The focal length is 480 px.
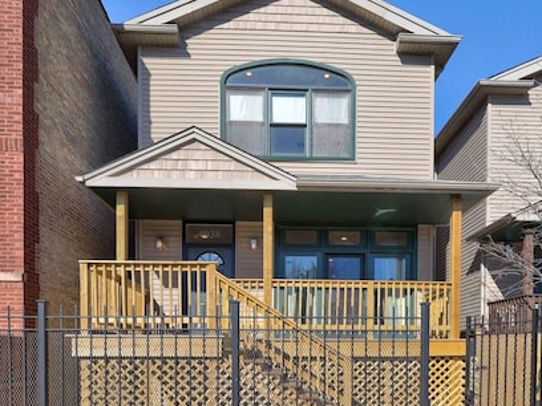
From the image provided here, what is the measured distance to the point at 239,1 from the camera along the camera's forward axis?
11.2m

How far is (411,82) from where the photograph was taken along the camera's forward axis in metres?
11.1

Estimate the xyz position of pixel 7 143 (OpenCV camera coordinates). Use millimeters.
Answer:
(-4098, -907, 7752)

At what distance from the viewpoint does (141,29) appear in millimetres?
10643

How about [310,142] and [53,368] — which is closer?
[53,368]

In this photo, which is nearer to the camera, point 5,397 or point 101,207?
point 5,397

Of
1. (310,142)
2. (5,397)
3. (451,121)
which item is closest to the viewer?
(5,397)

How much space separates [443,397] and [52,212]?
25.6 feet

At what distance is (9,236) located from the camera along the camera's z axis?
7631 mm

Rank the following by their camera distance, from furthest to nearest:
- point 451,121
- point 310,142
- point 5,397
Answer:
point 451,121, point 310,142, point 5,397

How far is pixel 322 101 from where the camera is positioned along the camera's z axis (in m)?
11.0

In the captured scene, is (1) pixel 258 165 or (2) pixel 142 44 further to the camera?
(2) pixel 142 44

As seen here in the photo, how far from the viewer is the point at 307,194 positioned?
913 cm

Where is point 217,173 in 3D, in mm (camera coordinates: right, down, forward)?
(-928, -509, 8481)

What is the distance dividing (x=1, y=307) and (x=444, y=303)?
7.45 m

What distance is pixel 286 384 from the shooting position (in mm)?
7182

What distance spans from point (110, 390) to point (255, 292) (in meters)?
3.40

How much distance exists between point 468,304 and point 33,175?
10266 millimetres

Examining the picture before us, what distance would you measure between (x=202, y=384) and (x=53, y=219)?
4.22 m

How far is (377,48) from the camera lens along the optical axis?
36.6ft

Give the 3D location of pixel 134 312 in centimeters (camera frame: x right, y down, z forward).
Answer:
(-209, 170, 743)

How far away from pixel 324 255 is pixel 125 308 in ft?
16.5

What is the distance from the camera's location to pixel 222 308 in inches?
304
